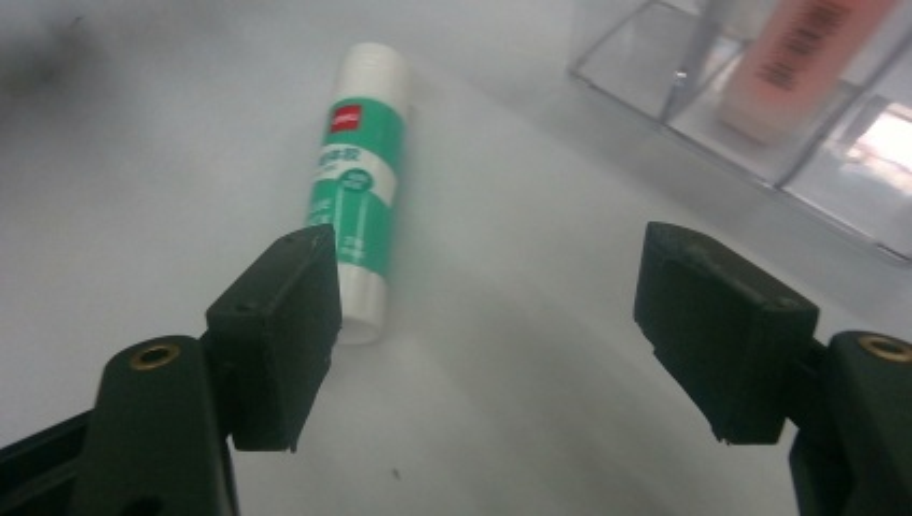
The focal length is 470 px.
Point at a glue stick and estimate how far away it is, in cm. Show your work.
Position in the image: (353, 194)
Endpoints: (313, 188), (394, 197)
Size in the image = sqrt((394 - 313)^2 + (197 - 188)^2) = 81 px
True size: about 2.3 cm
Distance from the camera = focal length * true size / size in the image = 470 * 2.3 / 81 = 13.3 cm
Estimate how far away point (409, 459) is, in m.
0.117
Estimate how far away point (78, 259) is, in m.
0.153
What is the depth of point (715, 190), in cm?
14.7
